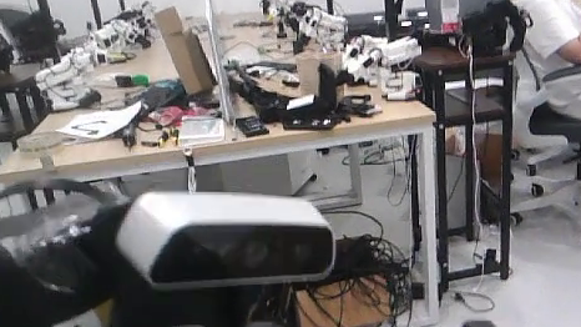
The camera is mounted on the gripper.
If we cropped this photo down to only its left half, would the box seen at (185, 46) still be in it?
yes
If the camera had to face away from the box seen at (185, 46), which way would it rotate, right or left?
right
